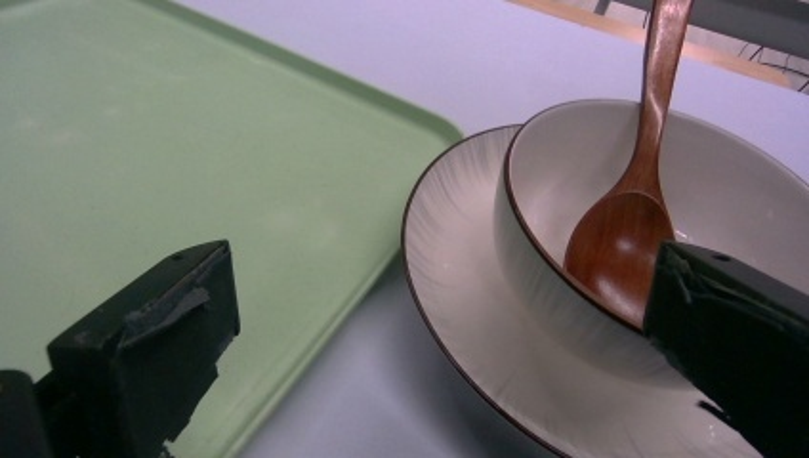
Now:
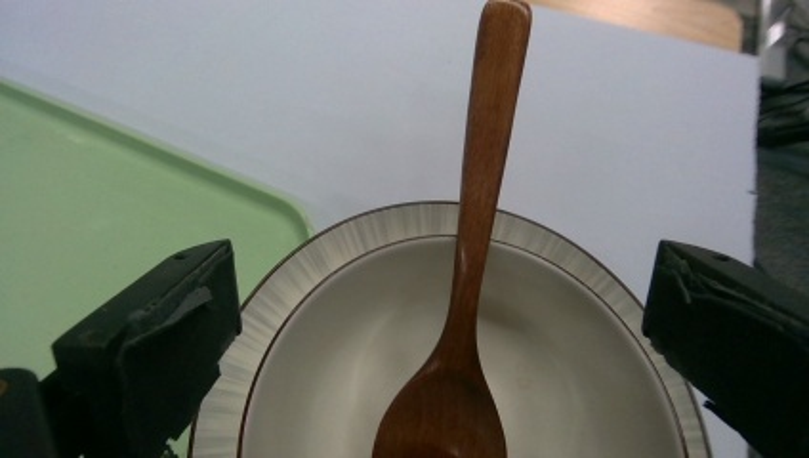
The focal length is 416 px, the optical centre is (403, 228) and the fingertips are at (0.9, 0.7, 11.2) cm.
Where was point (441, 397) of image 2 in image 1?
[626, 215]
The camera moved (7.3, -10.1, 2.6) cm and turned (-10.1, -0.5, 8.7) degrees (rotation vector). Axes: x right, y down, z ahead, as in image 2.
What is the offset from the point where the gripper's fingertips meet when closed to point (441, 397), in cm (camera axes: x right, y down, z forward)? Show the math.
In image 1: (626, 215)
Lens distortion: small
Without the rotation = (626, 215) rotated by (10.1, 0.5, -8.7) degrees = (627, 105)
Disparity in y = 105 - 397 = -292 px
Pixels from centre = 105 - 228 = -123 px
Depth = (focal length · move down - pixels from centre · move ahead) / disparity = (416 · (-10.1) - (-123) · 2.6) / (-292) = (-4201.6 - (-319.8)) / (-292) = -3881.8 / (-292) = 13.3 cm
Right of the camera = (x - centre x) · depth / focal length = (441 - 403) · 13.3 / 416 = 1.2 cm
Down from the camera = (y - centre y) · depth / focal length = (397 - 228) · 13.3 / 416 = 5.4 cm
From the fingertips = (right, down, depth) - fingertips = (1.2, 5.4, 13.3) - (0.9, 0.7, 11.2) = (0.3, 4.7, 2.1) cm
Between the fingers? no
